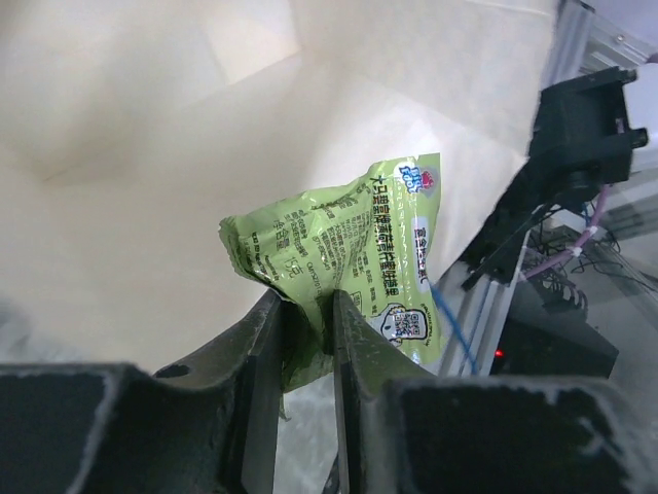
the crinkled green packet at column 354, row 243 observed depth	5.7 in
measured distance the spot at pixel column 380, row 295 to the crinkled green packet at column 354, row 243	1.1 in
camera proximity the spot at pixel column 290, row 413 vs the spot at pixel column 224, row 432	the spot at pixel column 224, row 432
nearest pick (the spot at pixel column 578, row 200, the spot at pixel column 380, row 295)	the spot at pixel column 380, row 295
